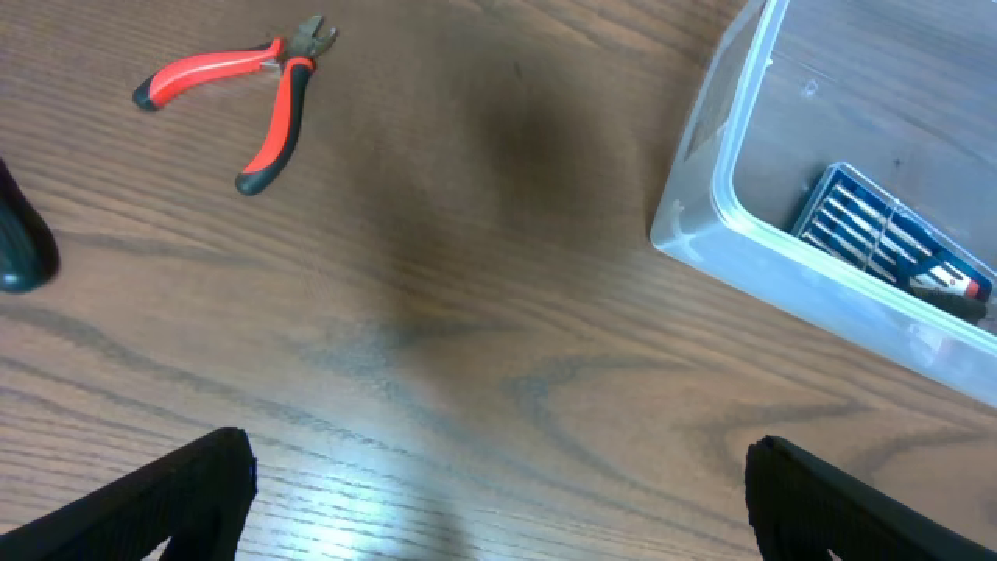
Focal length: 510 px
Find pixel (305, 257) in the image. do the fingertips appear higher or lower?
Lower.
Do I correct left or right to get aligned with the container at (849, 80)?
Right.
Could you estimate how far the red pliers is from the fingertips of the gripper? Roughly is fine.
Approx. 11 in.
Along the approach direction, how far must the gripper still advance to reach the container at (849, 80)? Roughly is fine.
Approx. 11 in.
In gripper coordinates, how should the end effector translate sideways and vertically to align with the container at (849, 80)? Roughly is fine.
Right 9 in, then up 2 in.
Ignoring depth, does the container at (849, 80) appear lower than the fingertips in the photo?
No.
